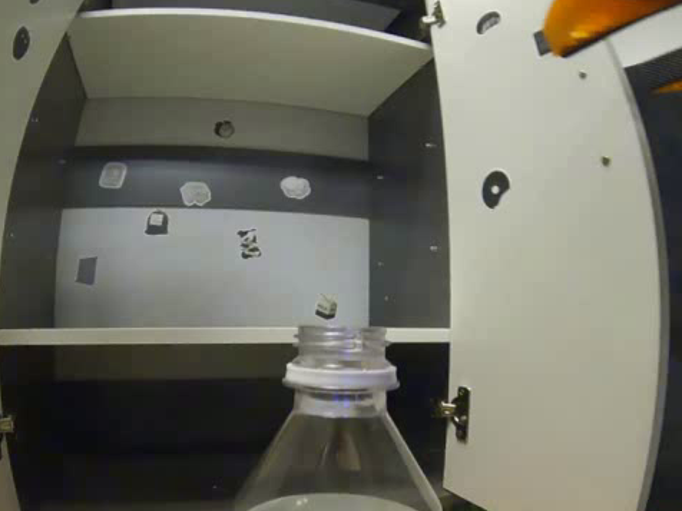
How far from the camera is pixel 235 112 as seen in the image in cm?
73.6

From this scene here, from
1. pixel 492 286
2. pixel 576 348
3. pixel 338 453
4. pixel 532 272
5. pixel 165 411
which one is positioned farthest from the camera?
pixel 165 411

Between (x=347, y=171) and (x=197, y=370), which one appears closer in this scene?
(x=197, y=370)

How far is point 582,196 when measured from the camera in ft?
1.05

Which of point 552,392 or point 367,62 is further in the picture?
point 367,62

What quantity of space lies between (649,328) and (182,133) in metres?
0.69

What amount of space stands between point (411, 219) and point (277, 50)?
33.7 cm

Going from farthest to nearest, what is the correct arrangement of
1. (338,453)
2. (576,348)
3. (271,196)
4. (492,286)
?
(271,196) → (492,286) → (576,348) → (338,453)

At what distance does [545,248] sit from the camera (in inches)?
13.95

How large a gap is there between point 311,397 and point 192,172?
64.7 cm

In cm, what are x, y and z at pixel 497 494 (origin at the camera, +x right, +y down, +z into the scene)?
(15.0, 24.4, 35.2)

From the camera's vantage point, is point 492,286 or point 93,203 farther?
point 93,203

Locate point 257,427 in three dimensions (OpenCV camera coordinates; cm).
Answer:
(-12.6, 28.4, 62.3)

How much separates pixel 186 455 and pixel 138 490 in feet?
0.46

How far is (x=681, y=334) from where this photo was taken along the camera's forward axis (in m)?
0.81

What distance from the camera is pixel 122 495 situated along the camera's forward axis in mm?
377

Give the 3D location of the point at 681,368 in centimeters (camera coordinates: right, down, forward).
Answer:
(76.6, 23.3, 79.2)

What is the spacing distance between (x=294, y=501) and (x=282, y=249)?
24.96 inches

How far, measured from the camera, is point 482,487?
37.6cm

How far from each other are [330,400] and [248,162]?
0.67 m

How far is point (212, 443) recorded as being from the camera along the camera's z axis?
1.950 ft

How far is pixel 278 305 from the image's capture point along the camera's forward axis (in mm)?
701

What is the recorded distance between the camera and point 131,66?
0.59 meters
